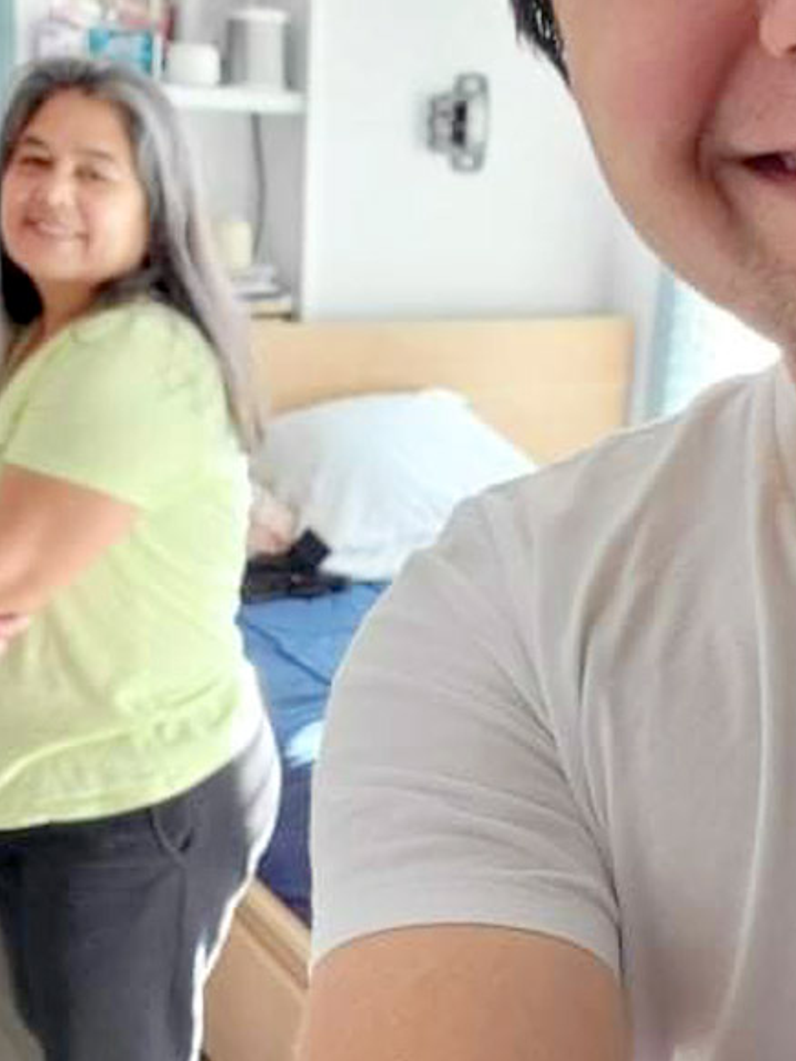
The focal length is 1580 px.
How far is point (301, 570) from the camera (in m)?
3.318
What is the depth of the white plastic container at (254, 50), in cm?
365.2
